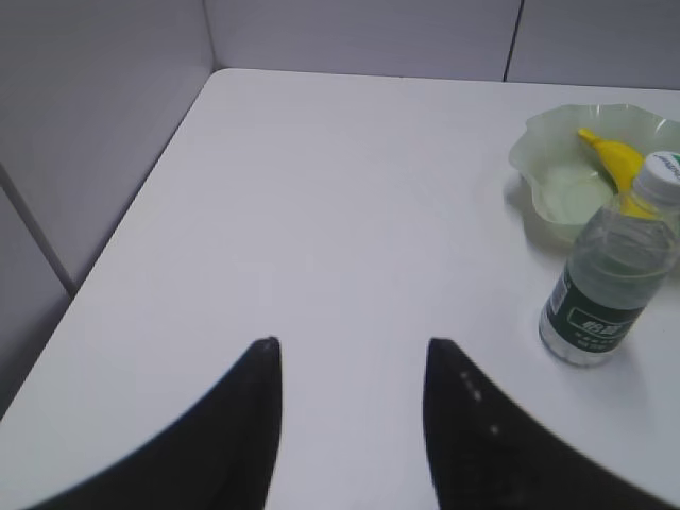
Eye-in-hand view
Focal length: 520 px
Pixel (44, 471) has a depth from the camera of 13.6 inches.
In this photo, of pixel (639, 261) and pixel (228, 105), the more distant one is pixel (228, 105).
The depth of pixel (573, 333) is 14.6 inches.
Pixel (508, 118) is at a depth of 25.0 inches.
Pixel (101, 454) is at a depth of 13.9 inches.
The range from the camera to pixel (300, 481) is 13.3 inches.
